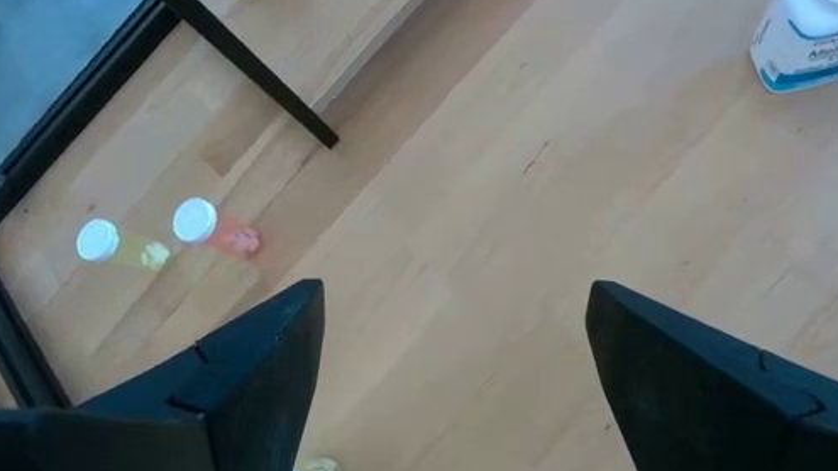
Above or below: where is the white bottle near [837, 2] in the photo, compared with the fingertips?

above

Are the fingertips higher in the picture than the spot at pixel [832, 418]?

yes

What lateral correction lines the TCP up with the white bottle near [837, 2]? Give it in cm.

right: 18.2 cm

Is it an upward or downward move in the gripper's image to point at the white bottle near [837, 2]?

up

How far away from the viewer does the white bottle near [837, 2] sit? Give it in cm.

approx. 24.0 cm

